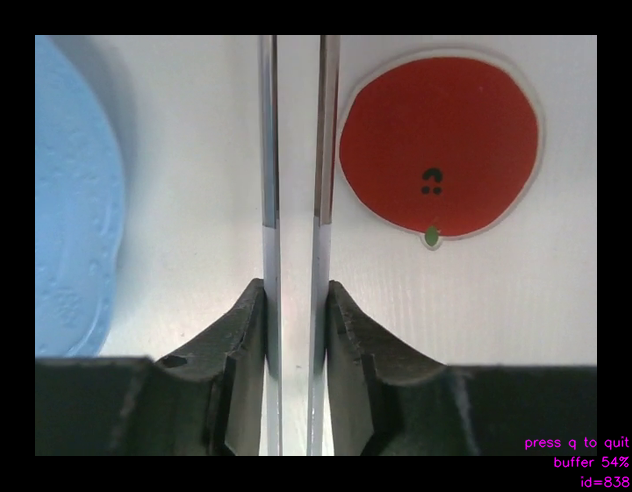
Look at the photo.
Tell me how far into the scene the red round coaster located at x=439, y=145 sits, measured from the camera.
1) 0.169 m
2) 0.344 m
1
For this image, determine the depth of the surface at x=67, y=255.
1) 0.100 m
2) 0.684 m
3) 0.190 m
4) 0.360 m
3
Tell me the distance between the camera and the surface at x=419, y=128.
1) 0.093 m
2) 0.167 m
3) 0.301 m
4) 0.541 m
2
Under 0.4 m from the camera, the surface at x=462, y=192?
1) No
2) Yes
2
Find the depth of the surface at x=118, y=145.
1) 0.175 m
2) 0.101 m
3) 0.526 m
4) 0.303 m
1
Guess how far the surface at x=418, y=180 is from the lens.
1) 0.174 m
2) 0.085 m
1
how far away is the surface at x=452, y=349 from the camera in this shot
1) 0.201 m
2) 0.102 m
1
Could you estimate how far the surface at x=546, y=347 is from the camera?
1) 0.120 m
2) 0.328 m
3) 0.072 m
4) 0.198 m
4
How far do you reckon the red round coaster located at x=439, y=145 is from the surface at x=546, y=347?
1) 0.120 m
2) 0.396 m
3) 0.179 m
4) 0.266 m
1
